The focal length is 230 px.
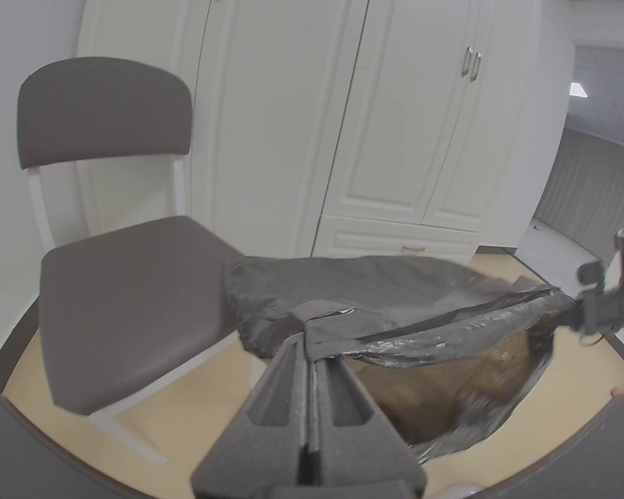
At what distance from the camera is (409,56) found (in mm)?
474

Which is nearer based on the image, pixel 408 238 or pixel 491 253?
pixel 408 238

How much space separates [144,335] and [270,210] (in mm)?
492

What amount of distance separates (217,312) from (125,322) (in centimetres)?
13.4

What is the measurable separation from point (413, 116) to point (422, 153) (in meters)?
0.125

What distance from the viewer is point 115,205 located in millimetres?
552

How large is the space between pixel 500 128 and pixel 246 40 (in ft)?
3.039

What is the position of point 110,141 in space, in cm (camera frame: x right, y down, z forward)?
(-40.5, -20.5, 32.4)

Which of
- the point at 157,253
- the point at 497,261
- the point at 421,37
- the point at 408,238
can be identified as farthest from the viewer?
the point at 497,261

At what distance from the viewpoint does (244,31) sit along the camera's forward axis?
0.385 meters

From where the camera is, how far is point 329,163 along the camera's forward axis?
2.037 feet

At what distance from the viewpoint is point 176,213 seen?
0.540 m

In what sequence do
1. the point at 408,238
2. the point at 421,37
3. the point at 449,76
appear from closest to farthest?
the point at 421,37 < the point at 449,76 < the point at 408,238

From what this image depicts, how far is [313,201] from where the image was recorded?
678mm

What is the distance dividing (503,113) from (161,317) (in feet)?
3.827

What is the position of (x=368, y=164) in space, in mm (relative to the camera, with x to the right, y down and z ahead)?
(173, -254, 644)

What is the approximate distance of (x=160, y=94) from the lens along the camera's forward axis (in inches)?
14.27

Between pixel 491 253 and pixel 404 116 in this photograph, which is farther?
pixel 491 253

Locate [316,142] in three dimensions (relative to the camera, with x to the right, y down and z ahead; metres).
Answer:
(0.014, -0.294, 0.580)

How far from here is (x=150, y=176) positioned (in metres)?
0.533

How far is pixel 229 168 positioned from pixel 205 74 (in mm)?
257

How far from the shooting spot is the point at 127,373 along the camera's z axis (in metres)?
0.199

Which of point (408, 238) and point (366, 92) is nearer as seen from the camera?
point (366, 92)
